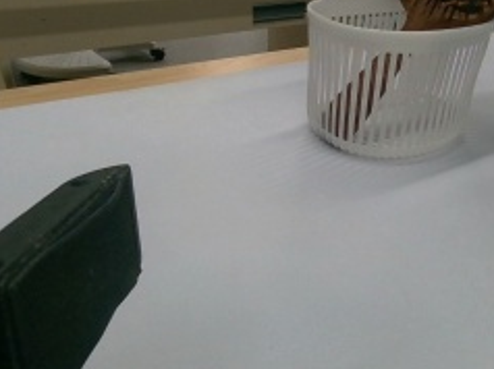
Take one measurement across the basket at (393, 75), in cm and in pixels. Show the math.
Physical span ≈ 11.8 cm
Opposite edges: (309, 23), (477, 72)
Apparent span = √((477 − 309)² + (72 − 23)²) = 175 px
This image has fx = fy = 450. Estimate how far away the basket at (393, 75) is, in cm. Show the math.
Depth = focal length × physical span ÷ apparent span = 450 × 11.8 ÷ 175 = 30.3 cm
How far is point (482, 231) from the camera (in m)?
0.26
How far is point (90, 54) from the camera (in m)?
1.82
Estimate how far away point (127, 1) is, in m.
1.31
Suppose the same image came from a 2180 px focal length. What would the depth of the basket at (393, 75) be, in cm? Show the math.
Depth = focal length × physical span ÷ apparent span = 2180 × 11.8 ÷ 175 = 147.0 cm
